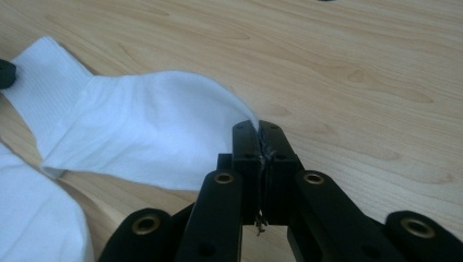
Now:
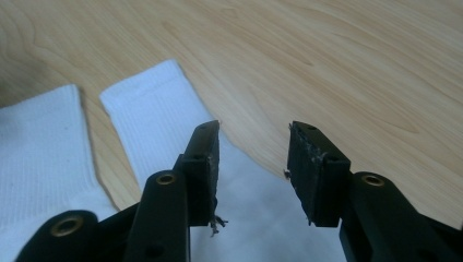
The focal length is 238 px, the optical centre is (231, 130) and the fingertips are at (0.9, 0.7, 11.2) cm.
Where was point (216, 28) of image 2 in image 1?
[91, 9]
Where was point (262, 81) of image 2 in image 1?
[129, 36]
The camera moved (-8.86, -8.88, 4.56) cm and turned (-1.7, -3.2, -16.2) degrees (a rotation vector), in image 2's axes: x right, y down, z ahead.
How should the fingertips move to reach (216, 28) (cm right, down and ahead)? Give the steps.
In image 1: (91, 9)
Lens distortion: small
Corrected for the turn = (91, 9) rotated by (1.7, 3.2, 16.2) degrees = (145, -29)
Shift in x = 145 − 216 = -71 px
Pixels from centre = 145 − 231 = -86 px
Depth = (focal length × move right − pixels from centre × move ahead) / shift = (238 × (-8.86) − (-86) × 4.56) / (-71) = (-2108.68 − (-392.16)) / (-71) = -1716.52 / (-71) = 24.2 cm
Right of the camera = (x − centre x) × depth / focal length = (216 − 231) × 24.2 / 238 = -1.5 cm
Down from the camera = (y − centre y) × depth / focal length = (28 − 130) × 24.2 / 238 = -10.4 cm
From the fingertips = (right, down, depth) − fingertips = (-1.5, -10.4, 24.2) − (0.9, 0.7, 11.2) = (-2.4, -11.1, 13.0) cm
Would closing now pinch that exact spot? no
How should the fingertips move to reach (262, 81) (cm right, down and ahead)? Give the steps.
In image 1: (129, 36)
Lens distortion: small
Corrected for the turn = (129, 36) rotated by (1.7, 3.2, 16.2) degrees = (174, 7)
Shift in x = 174 − 262 = -88 px
Pixels from centre = 174 − 231 = -57 px
Depth = (focal length × move right − pixels from centre × move ahead) / shift = (238 × (-8.86) − (-57) × 4.56) / (-88) = (-2108.68 − (-259.92)) / (-88) = -1848.76 / (-88) = 21.0 cm
Right of the camera = (x − centre x) × depth / focal length = (262 − 231) × 21.0 / 238 = 2.7 cm
Down from the camera = (y − centre y) × depth / focal length = (81 − 130) × 21.0 / 238 = -4.3 cm
From the fingertips = (right, down, depth) − fingertips = (2.7, -4.3, 21.0) − (0.9, 0.7, 11.2) = (1.8, -5.0, 9.8) cm
Would closing now pinch that exact spot? no
